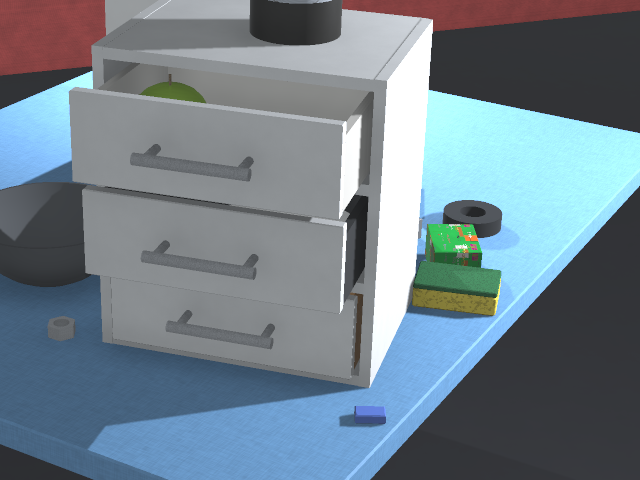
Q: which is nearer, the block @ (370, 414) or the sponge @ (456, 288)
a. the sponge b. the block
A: b. the block
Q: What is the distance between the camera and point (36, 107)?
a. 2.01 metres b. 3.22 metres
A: a. 2.01 metres
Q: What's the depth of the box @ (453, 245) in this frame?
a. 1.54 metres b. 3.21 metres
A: a. 1.54 metres
